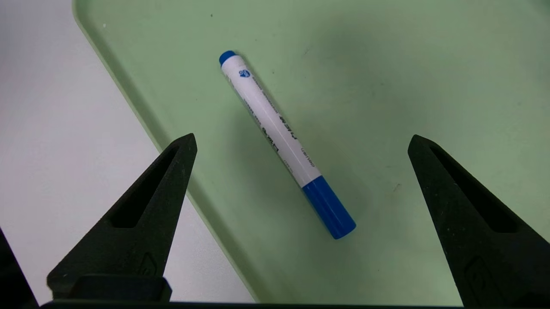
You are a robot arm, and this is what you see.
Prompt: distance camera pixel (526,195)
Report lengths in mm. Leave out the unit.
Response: 170

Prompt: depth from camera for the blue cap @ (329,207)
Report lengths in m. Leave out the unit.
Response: 0.170

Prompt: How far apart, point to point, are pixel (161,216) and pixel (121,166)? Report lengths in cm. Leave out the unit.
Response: 14.9

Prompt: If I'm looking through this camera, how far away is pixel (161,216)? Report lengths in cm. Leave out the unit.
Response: 8.4

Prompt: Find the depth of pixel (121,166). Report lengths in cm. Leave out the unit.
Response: 20.8

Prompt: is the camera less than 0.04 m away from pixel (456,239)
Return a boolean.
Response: False

